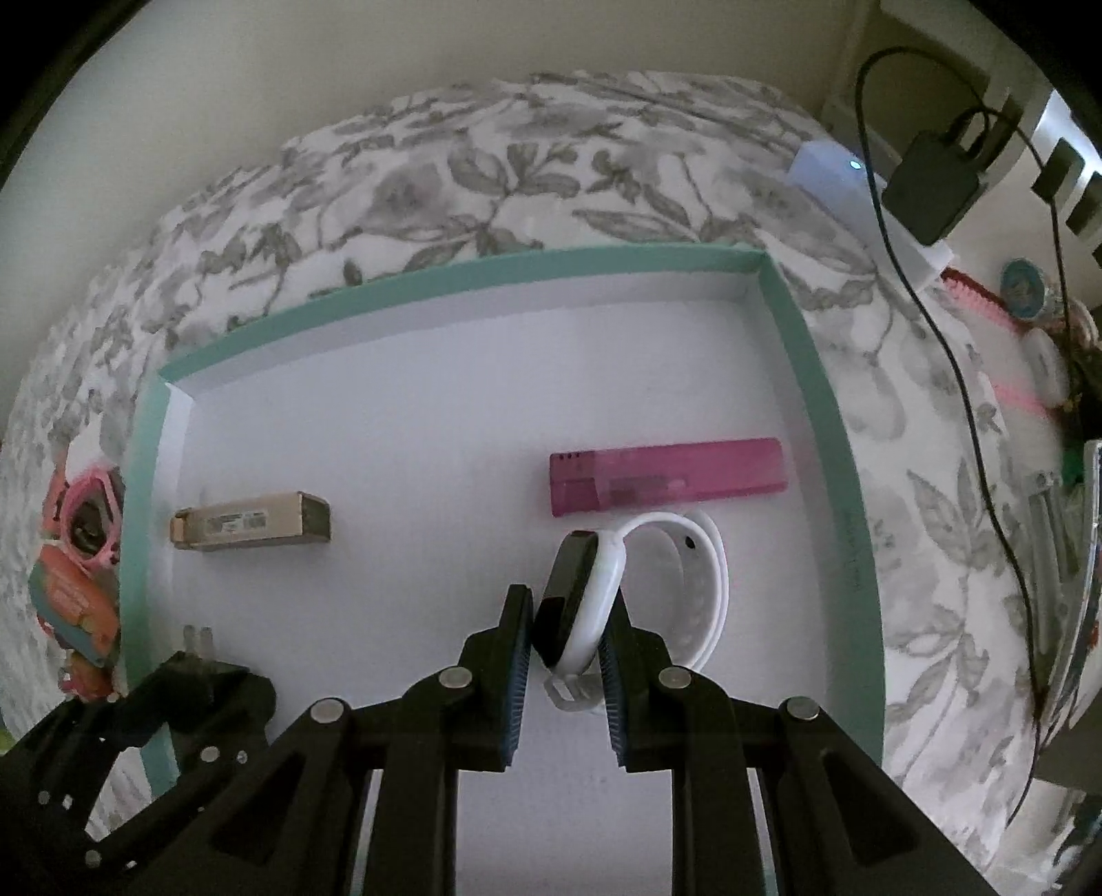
Before I do anything, I need to know how wide the magenta bar is. (in millimetres) Roughly is fine.
About 18mm.
